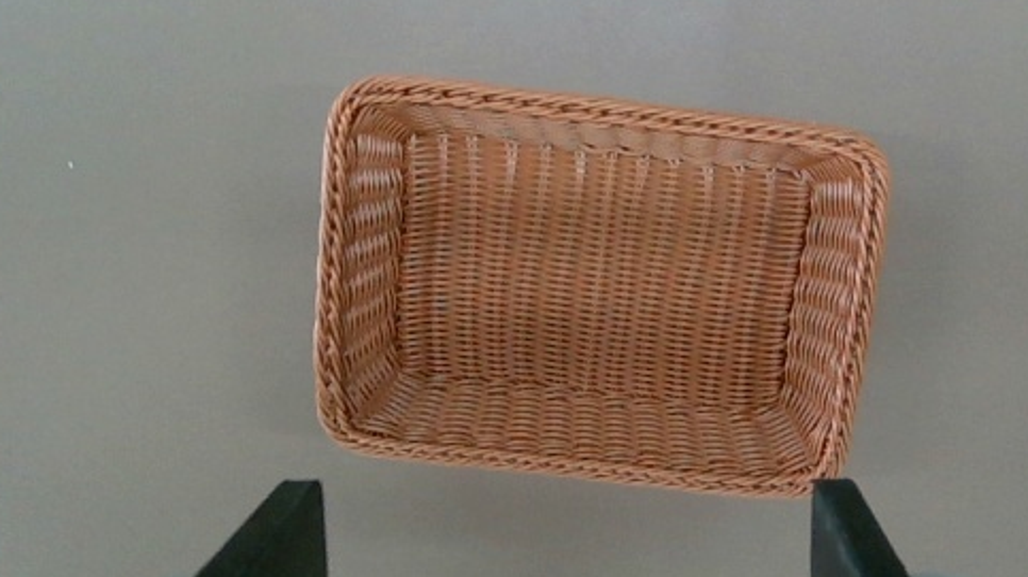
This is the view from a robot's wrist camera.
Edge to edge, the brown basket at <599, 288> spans 24.1 cm.
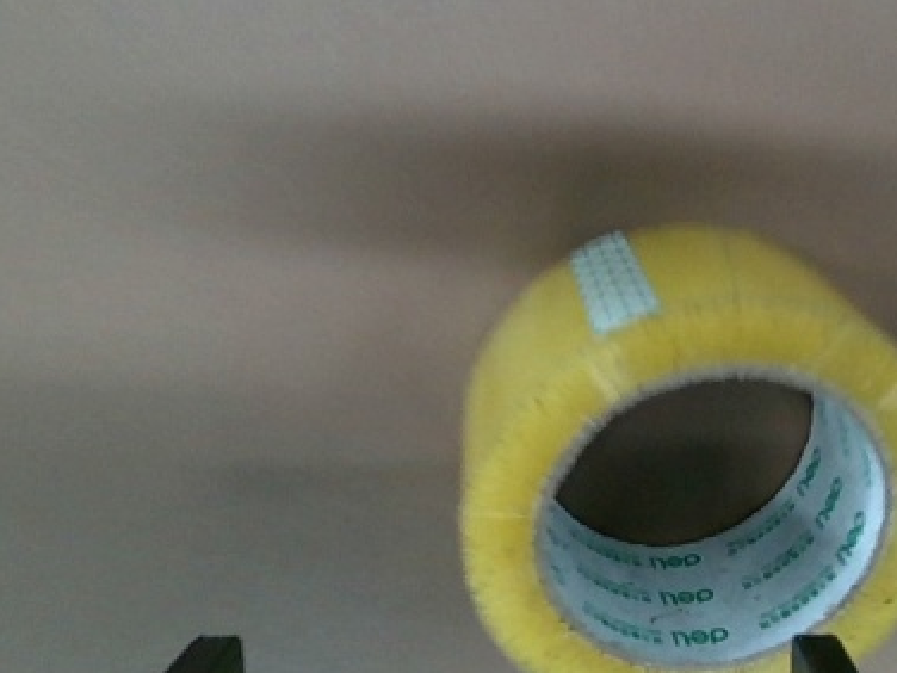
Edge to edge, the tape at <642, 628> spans 11.1 cm.
